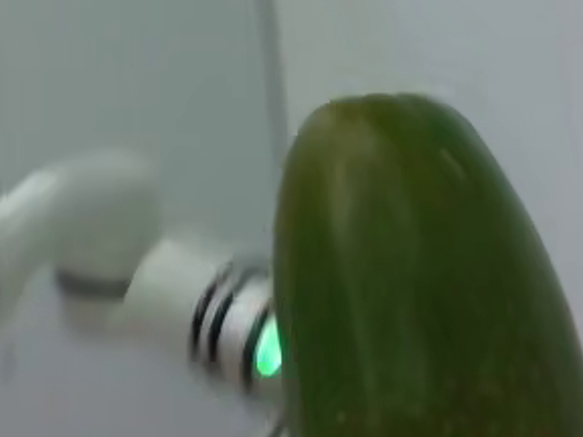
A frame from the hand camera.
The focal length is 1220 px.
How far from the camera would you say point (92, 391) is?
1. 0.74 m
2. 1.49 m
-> 2
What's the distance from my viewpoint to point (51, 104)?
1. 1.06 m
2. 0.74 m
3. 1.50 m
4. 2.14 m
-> 3
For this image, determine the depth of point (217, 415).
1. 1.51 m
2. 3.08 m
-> 1
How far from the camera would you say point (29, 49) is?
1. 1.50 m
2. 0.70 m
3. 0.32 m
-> 1
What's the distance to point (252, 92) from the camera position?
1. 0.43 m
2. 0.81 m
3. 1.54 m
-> 3
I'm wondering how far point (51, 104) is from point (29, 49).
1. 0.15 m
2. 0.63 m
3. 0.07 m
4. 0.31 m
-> 3
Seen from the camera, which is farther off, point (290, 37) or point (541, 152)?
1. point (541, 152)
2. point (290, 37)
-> 2
